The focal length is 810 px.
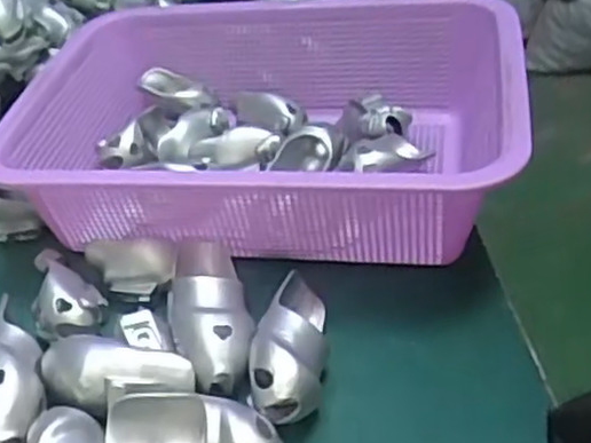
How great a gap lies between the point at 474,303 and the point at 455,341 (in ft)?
0.09

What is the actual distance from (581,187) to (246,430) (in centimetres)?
149.3

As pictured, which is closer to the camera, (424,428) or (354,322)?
(424,428)

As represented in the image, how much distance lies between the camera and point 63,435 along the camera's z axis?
34.4cm

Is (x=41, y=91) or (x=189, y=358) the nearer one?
(x=189, y=358)

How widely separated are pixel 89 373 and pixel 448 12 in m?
0.34

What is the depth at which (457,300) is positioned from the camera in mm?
438

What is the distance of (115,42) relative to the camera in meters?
0.57

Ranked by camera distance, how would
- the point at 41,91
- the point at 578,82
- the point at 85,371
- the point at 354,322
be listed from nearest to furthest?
the point at 85,371 < the point at 354,322 < the point at 41,91 < the point at 578,82

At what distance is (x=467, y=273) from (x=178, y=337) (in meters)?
0.16

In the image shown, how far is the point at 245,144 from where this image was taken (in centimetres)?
52.5

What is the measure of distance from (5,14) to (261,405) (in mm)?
405

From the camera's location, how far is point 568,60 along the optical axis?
7.121 feet

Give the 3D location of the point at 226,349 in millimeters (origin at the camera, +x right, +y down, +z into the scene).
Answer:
(-33, 61, 384)

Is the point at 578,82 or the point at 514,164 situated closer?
the point at 514,164

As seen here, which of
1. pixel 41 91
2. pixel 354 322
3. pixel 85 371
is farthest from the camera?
pixel 41 91

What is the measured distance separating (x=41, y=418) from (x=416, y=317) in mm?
199

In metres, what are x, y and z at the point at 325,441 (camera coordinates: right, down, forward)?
(0.014, 0.102, 0.375)

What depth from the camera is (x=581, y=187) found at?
66.83 inches

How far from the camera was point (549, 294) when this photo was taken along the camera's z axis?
1526mm

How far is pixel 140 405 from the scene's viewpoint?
0.36 meters

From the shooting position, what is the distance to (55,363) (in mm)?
388

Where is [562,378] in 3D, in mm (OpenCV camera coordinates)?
(465, 274, 1437)
